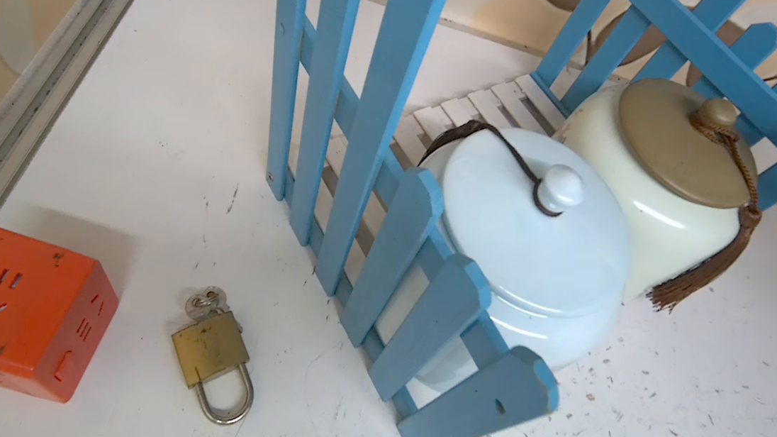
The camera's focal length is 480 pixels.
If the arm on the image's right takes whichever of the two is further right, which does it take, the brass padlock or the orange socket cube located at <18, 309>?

The brass padlock

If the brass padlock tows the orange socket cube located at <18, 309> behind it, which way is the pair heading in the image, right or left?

Right

